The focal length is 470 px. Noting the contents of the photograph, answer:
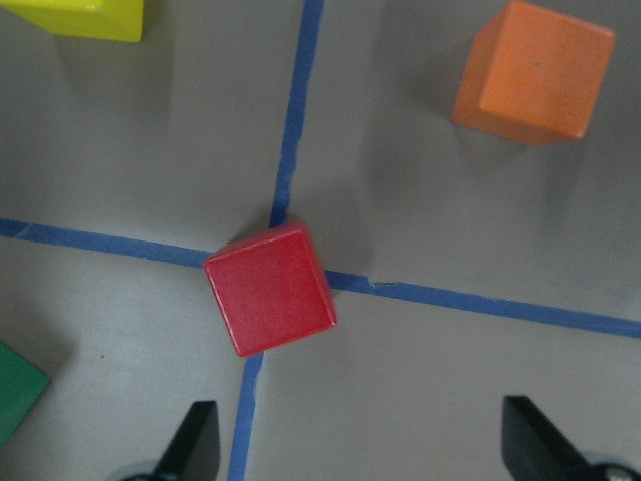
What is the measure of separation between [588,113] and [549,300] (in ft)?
0.358

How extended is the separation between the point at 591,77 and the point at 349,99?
0.114m

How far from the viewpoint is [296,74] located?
24.8 cm

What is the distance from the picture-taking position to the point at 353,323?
266mm

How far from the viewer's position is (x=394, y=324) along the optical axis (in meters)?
0.266

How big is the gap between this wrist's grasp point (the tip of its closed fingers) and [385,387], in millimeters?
117

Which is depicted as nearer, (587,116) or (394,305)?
(587,116)

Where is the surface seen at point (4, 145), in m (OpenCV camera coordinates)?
(-0.172, -0.051, 0.251)

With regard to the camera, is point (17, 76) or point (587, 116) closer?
point (587, 116)

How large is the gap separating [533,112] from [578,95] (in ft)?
0.068

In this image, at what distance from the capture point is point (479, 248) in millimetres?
261

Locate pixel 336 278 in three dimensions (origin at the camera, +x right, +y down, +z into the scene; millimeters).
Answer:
(8, 21, 263)

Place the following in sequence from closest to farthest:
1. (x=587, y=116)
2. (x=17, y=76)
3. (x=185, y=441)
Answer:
(x=185, y=441)
(x=587, y=116)
(x=17, y=76)

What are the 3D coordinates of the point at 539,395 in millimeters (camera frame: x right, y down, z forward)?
(127, 91, 273)

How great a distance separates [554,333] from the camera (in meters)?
0.268

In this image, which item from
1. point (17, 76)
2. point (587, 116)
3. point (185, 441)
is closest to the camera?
point (185, 441)

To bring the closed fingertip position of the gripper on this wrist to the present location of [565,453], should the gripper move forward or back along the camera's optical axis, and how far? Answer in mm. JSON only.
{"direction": "back", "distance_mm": 49}

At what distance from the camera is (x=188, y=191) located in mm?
255

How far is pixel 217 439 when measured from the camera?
0.146 meters

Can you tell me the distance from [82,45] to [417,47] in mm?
177

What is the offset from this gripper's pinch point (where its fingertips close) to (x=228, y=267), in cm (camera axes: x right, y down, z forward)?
(-5.4, -4.6, 5.1)

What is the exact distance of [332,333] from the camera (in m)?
0.267

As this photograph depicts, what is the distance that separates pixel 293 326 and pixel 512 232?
0.443 feet

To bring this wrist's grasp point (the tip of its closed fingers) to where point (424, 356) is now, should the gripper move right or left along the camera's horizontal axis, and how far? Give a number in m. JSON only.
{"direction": "right", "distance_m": 0.047}

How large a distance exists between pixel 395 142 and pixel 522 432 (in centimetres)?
16.4

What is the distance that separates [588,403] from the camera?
27.4cm

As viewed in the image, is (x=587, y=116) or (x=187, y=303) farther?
(x=187, y=303)
